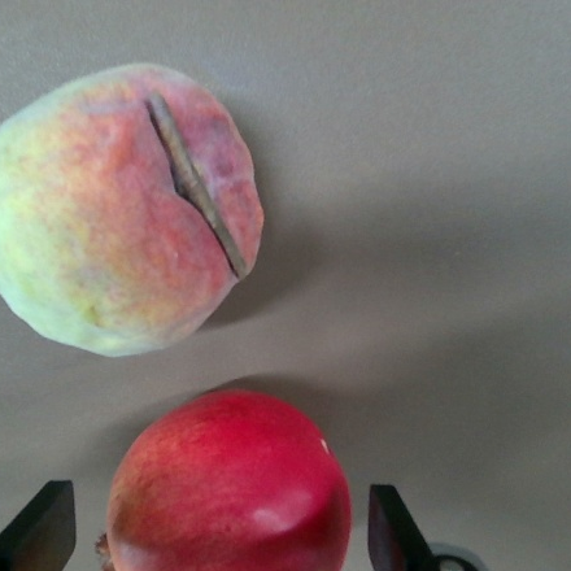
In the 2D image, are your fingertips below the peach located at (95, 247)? Yes.
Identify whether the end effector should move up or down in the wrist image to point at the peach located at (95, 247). Up.
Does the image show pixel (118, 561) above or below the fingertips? Below.
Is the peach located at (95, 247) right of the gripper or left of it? Left.
